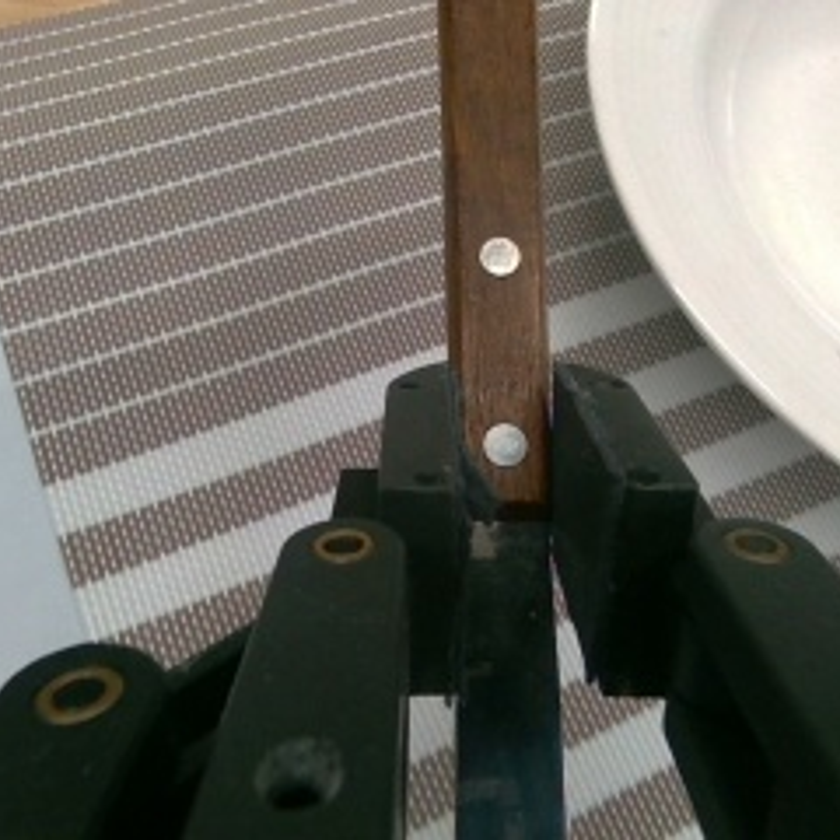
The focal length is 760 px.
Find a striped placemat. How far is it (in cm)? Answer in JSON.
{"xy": [197, 134], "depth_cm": 19.2}
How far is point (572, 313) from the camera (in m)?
0.18
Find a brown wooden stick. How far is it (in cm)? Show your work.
Location: (502, 166)
Edges: (446, 260), (540, 257)
Size in the image = √((540 - 446)² + (260 - 257)²) = 94 px
Physical size ≈ 1.3 cm
Depth = focal length × physical size / size in the image = 760 × 1.3 / 94 = 10.5 cm
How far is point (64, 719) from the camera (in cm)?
5.7
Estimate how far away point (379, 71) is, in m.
0.20
